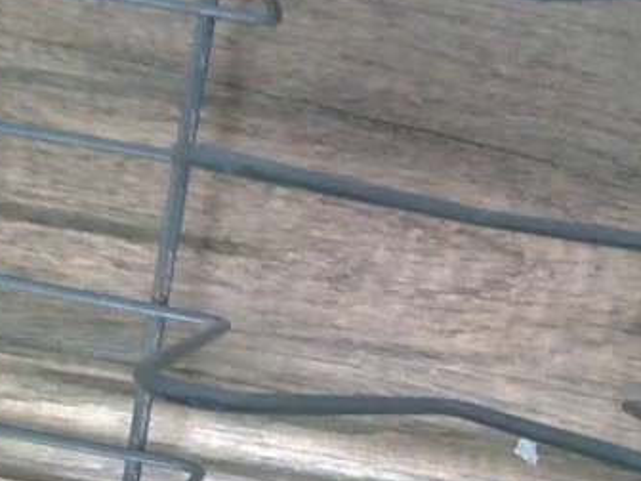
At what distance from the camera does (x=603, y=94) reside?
16.2 centimetres

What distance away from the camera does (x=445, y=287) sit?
164 mm

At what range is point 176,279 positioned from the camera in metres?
0.17

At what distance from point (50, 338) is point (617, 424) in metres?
0.13

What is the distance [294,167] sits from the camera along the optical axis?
166 mm

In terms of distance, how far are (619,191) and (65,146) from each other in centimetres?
12.3

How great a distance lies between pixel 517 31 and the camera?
0.534 feet

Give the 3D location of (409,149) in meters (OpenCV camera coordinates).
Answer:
(0.020, -0.020, 0.164)

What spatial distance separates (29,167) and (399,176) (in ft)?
0.27

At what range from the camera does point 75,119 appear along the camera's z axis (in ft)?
0.55

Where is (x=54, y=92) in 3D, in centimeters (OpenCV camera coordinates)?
(-5.8, -3.2, 16.9)

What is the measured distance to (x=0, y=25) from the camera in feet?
0.56

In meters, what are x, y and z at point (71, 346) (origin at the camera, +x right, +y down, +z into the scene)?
(-0.056, 0.024, 0.169)

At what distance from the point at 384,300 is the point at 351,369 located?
1.7 centimetres

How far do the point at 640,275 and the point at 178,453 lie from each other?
111 millimetres

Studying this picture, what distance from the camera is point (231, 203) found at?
0.548 feet

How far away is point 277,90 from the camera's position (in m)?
0.17
